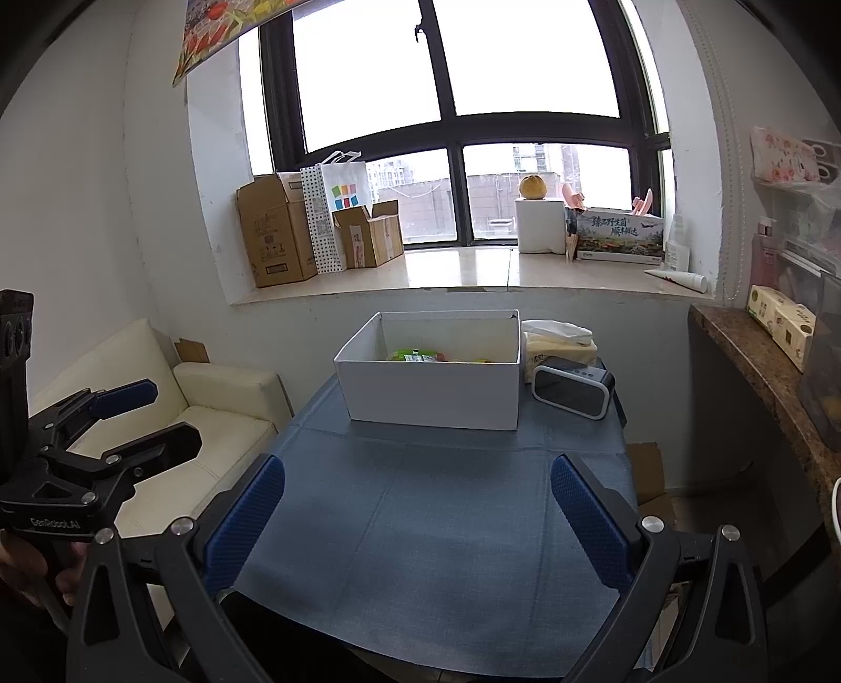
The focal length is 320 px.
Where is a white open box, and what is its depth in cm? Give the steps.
Pixel: (430, 392)
Endpoints: (334, 366), (519, 370)
Apparent size = √((519 − 334)² + (370 − 366)²) = 185 px
True size ≈ 27.7 cm
Distance from the camera = focal length × true size / apparent size = 320 × 27.7 / 185 = 47.9 cm
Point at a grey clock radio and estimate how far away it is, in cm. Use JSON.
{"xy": [572, 386], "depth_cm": 46.3}
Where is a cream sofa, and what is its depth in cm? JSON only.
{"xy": [210, 400], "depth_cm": 112.0}
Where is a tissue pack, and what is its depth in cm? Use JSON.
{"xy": [560, 338], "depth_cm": 51.4}
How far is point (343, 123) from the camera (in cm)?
106.5
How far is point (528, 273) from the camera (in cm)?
75.7
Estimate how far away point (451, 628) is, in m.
0.233
